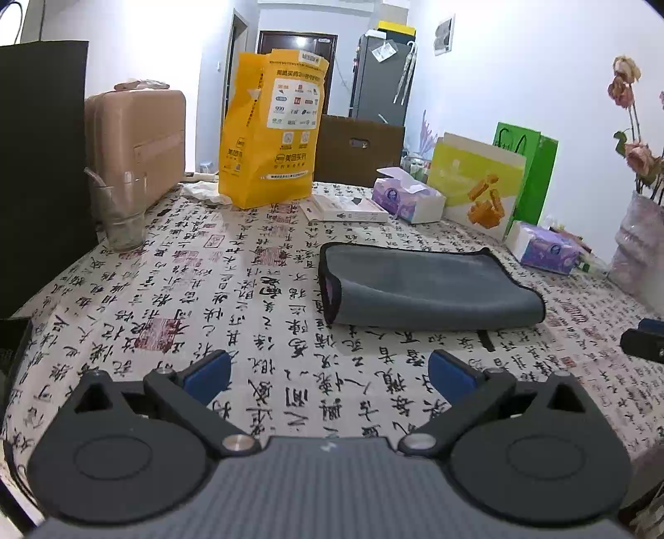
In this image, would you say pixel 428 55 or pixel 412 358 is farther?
pixel 428 55

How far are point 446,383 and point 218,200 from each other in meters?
0.540

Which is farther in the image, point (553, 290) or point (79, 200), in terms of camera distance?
point (553, 290)

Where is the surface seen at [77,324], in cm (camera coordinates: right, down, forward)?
(-26.7, 5.0, 24.4)

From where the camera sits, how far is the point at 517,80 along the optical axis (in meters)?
1.042

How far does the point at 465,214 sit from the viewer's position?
63.5 centimetres

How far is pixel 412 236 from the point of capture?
546 mm

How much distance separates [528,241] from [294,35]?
15.957 feet

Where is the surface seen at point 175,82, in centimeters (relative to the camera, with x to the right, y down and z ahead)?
(-136.3, -171.6, 208.5)

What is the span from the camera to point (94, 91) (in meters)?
1.927

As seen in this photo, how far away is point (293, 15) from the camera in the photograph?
3385 mm

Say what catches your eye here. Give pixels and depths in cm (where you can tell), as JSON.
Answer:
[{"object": "flat white box", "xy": [345, 210], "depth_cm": 55.2}, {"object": "flower vase", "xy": [639, 249]}, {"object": "glass", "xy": [118, 218]}, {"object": "yellow paper bag", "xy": [272, 133], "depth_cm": 49.2}, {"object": "tan suitcase", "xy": [137, 141], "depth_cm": 39.8}]

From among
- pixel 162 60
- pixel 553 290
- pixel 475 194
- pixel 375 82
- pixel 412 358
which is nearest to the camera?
pixel 412 358

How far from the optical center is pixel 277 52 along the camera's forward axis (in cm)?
42.4

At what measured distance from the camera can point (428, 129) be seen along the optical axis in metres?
2.211

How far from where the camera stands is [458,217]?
2.132 ft

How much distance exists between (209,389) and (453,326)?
278 mm

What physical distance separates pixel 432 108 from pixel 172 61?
2275 millimetres
